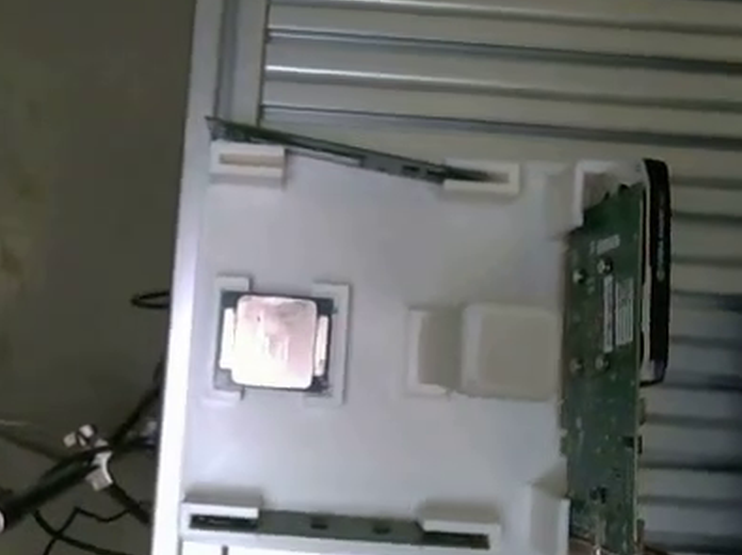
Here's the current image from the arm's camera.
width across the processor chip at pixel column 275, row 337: 5.1 centimeters.
